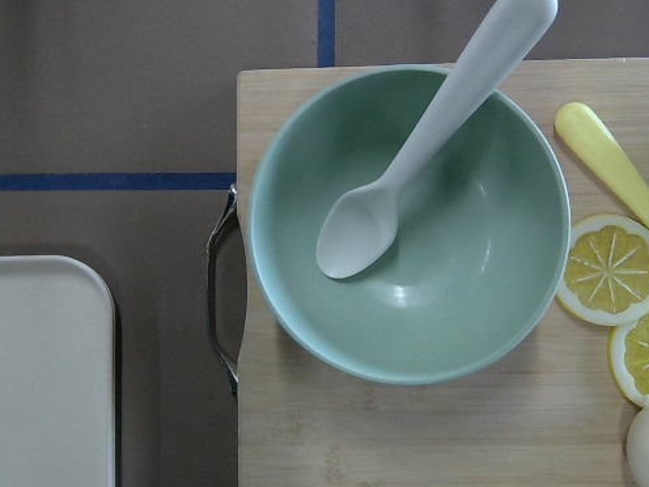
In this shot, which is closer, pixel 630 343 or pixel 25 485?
pixel 630 343

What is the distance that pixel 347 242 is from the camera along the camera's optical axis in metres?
0.297

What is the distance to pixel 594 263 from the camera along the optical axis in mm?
316

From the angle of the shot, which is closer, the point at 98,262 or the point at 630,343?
the point at 630,343

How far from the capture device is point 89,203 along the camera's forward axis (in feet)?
1.172

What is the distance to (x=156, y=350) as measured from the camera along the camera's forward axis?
0.351 meters

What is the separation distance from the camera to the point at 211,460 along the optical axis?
0.346 metres

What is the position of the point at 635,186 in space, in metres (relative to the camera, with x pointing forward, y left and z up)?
(0.316, -0.165, 0.030)

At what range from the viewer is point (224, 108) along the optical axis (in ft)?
1.155

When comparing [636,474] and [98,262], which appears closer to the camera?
[636,474]

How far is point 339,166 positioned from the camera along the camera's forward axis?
0.298 metres

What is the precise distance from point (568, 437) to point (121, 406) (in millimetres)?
248

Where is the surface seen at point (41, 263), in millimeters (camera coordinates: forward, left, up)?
(356, 163, -12)

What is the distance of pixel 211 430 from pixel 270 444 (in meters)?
0.040

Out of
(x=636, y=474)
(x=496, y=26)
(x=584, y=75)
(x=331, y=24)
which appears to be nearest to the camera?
(x=496, y=26)

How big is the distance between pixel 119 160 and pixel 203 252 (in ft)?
0.240

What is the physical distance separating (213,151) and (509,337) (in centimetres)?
19.7

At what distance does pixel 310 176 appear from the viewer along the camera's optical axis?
0.290 m

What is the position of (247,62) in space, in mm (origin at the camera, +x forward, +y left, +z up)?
(352, 44, 105)

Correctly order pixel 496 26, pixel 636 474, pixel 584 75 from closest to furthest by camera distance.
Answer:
pixel 496 26
pixel 636 474
pixel 584 75

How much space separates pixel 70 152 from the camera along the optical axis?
1.178 feet

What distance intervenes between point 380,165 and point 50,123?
0.200 metres

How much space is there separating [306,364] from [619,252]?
0.580ft
